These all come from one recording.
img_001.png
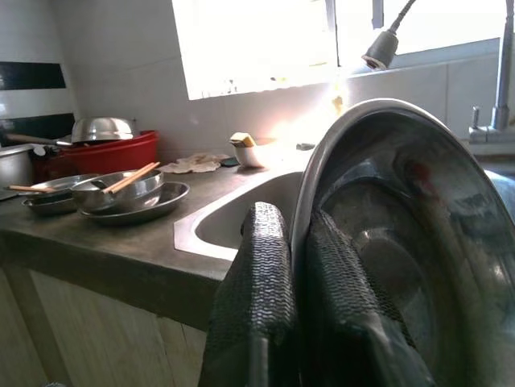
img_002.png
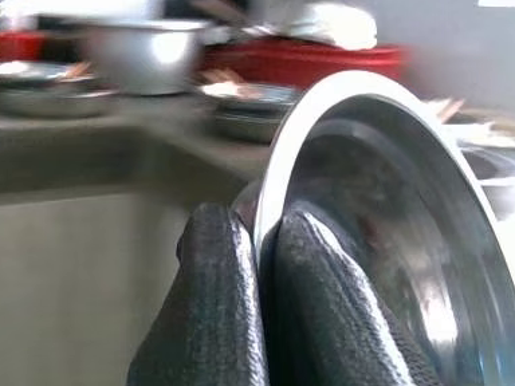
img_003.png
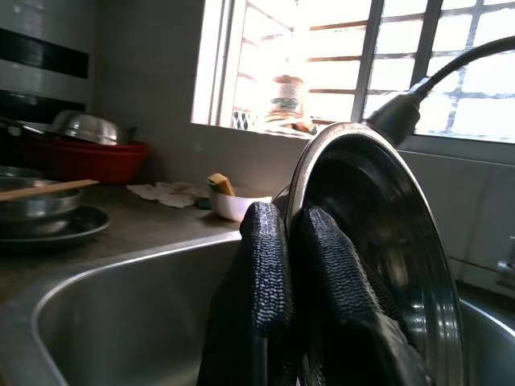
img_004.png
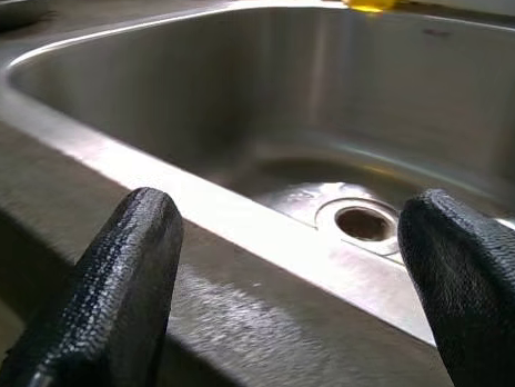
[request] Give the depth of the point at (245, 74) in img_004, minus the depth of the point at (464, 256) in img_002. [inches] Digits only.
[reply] 13.8
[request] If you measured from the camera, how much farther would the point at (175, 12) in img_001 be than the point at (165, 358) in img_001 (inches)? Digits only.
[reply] 18.0
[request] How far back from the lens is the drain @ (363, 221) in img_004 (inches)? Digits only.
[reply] 20.2
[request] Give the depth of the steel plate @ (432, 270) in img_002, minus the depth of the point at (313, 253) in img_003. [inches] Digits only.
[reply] 4.7
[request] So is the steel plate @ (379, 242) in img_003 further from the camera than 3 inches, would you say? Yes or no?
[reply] Yes.
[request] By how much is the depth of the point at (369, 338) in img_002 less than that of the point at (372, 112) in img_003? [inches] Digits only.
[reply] 10.8
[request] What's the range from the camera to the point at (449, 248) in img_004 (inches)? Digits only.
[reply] 3.2
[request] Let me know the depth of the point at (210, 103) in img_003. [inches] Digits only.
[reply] 36.0
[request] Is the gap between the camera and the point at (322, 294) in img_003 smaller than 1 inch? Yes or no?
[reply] No.
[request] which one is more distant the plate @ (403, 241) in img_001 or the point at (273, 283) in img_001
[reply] plate @ (403, 241) in img_001
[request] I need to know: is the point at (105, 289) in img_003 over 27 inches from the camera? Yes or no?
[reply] No.
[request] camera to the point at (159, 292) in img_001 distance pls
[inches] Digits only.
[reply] 15.2
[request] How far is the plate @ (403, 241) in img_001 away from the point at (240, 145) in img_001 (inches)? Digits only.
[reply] 25.1
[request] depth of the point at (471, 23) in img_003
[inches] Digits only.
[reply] 21.7
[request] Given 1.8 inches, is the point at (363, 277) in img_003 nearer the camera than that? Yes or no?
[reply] No.
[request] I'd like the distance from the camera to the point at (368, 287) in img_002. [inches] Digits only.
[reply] 3.0
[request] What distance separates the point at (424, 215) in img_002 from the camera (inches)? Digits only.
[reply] 7.5
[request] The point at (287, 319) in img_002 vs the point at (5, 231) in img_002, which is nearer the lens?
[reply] point at (287, 319) in img_002
